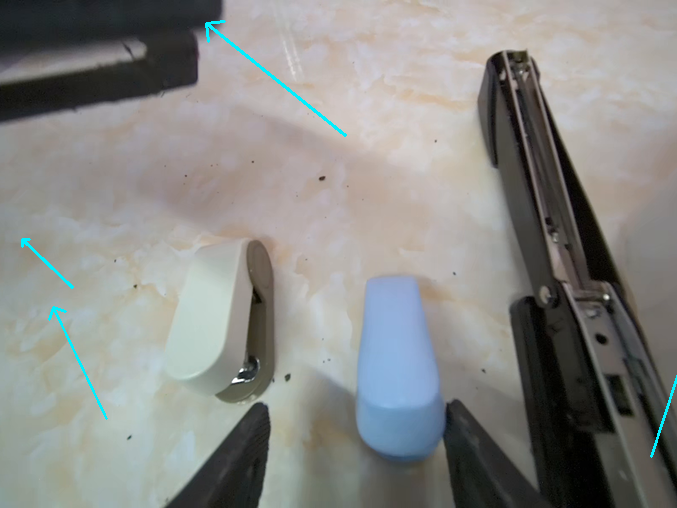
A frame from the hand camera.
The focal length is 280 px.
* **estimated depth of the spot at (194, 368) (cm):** 9.4
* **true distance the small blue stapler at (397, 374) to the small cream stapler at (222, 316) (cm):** 6.4
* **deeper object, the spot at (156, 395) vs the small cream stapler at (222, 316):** spot at (156, 395)
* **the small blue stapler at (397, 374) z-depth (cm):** 7.9
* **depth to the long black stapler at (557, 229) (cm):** 10.6
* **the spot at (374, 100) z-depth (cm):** 20.3
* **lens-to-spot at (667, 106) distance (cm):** 15.5
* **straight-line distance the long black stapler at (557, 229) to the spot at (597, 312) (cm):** 3.2
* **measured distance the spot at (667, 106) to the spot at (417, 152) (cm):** 14.7
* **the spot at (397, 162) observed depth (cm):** 17.2
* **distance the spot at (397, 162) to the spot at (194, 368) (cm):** 14.3
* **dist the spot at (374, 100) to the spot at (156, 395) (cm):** 20.8
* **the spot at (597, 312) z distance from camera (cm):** 9.0
